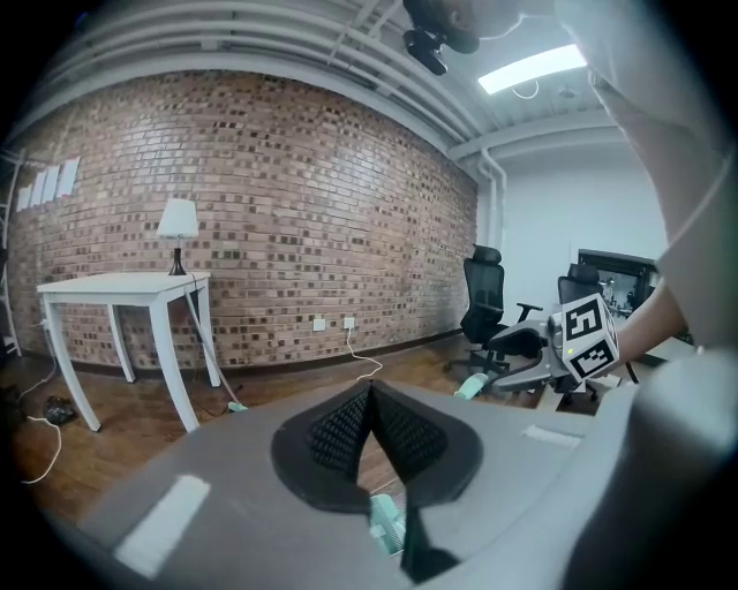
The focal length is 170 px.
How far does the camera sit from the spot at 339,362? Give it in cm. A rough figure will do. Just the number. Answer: 146
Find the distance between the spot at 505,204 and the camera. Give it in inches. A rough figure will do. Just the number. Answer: 70
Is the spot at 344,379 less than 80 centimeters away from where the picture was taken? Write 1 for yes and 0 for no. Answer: 0
